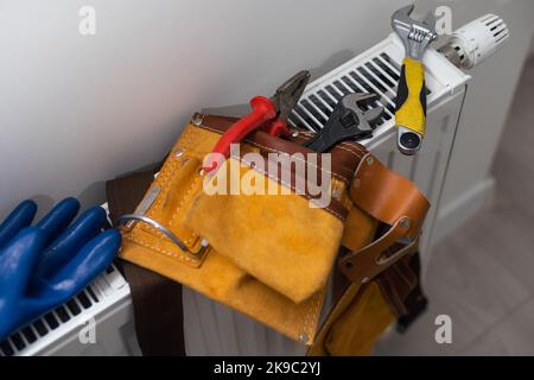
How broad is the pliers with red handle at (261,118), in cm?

About 5.2 centimetres.

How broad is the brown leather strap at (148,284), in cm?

About 6.0 centimetres.

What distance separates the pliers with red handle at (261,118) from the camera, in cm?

About 104.9 centimetres.

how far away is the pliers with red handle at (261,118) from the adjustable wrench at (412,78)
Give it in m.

About 0.206 metres.

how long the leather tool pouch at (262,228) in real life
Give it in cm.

About 33.4 centimetres.

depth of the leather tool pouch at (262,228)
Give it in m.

About 0.990 metres.

